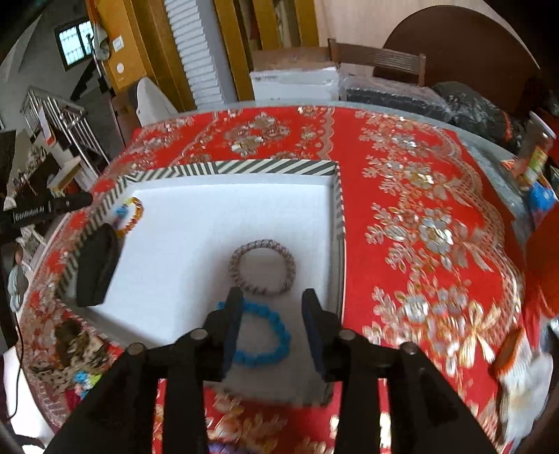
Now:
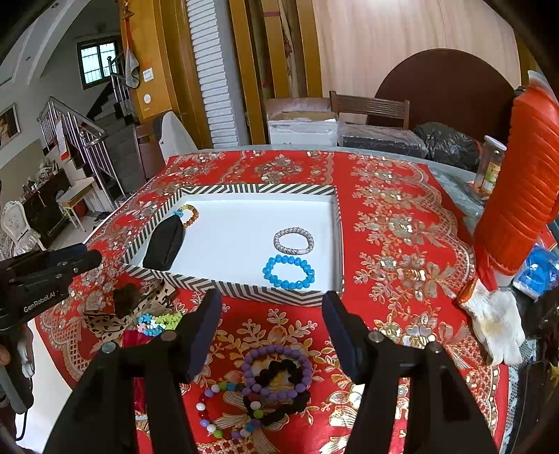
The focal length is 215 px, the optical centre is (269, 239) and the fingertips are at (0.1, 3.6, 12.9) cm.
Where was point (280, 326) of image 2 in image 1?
[232, 417]
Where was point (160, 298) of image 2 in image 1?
[90, 352]
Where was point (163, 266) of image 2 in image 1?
[93, 300]
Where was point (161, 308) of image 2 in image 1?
[93, 365]
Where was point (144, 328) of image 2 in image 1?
[79, 390]
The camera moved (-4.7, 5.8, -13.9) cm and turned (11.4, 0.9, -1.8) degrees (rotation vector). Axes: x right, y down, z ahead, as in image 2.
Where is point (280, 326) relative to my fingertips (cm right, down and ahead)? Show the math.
In image 1: (232, 417)
Lens distortion: too large to triangulate
Estimated depth ~ 23.0 cm
Right of the camera ~ 1.2 cm
Down from the camera ~ 10.0 cm
Offset = (right, down, depth) - fingertips = (1.2, 10.0, 23.0) - (0.1, 3.6, 12.9) = (1.1, 6.4, 10.1) cm
Would the fingertips close on that exact spot? no
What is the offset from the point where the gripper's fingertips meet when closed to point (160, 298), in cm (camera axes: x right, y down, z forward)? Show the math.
In image 1: (90, 352)
Lens distortion: too large to triangulate
Estimated depth ~ 24.7 cm
Right of the camera ~ -14.3 cm
Down from the camera ~ 7.7 cm
Offset = (right, down, depth) - fingertips = (-14.3, 7.7, 24.7) - (0.1, 3.6, 12.9) = (-14.4, 4.1, 11.8) cm
Would the fingertips close on that exact spot? no
